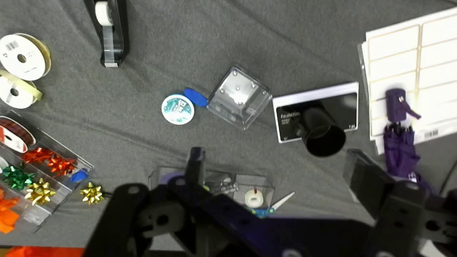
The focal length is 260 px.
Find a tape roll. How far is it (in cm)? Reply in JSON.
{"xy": [24, 52], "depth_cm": 56.4}
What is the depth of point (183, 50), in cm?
58.0
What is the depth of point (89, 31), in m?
0.56
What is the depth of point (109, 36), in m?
0.52
